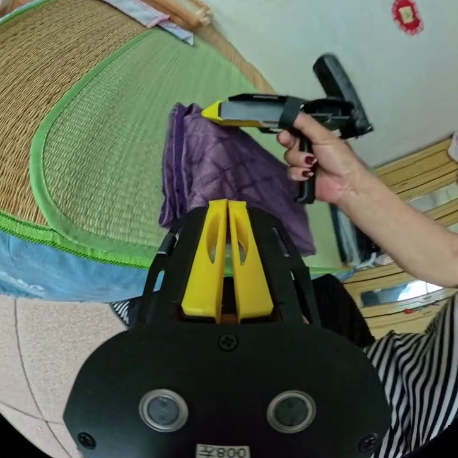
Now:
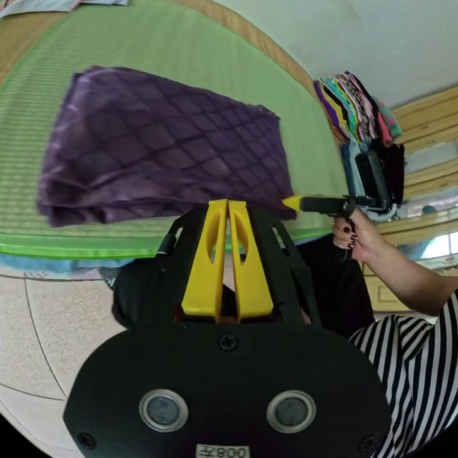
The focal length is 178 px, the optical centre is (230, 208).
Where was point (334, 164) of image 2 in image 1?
[326, 216]
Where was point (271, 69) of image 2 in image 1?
hidden
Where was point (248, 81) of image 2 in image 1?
[277, 144]
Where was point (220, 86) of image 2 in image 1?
[264, 146]
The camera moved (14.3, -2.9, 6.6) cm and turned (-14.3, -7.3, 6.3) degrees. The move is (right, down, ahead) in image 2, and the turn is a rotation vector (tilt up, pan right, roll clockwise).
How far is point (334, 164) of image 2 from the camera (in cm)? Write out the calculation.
Same point in image 1: (326, 216)
Lens distortion: too large to triangulate
Depth by eye ≈ 69.0 cm
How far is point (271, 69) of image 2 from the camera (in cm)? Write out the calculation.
Same point in image 1: hidden, so can't triangulate
Depth by eye ≈ 50.4 cm
